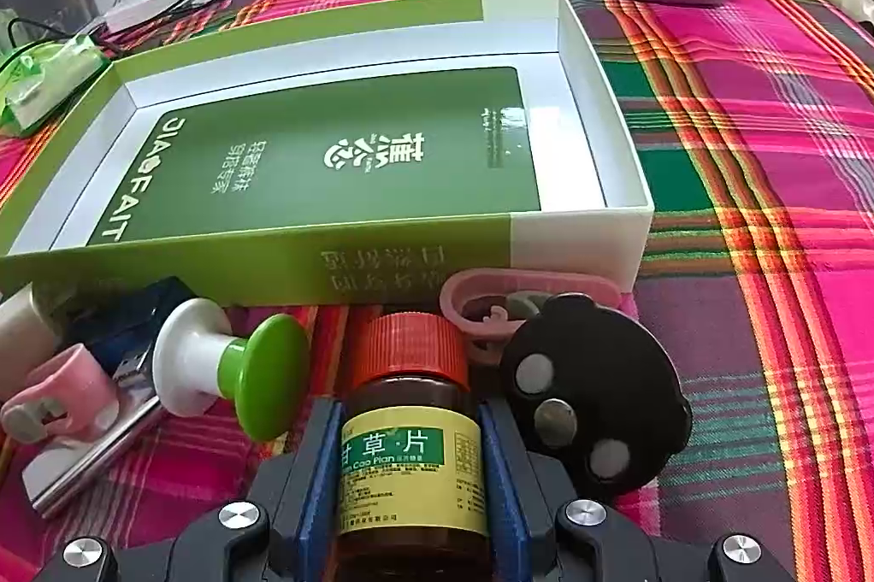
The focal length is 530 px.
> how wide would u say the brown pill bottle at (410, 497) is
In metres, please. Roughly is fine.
0.03
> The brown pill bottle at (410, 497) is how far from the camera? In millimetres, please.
90
